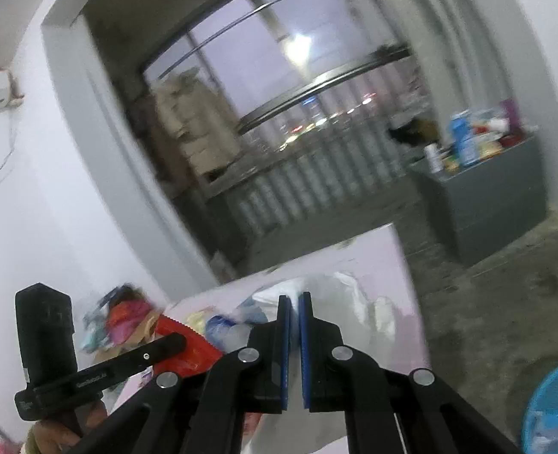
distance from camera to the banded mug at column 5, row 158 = No banded mug in view.
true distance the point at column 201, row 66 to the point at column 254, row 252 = 195 cm.
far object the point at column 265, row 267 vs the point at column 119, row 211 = The point at column 265, row 267.
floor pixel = column 487, row 299
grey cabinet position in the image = column 491, row 209
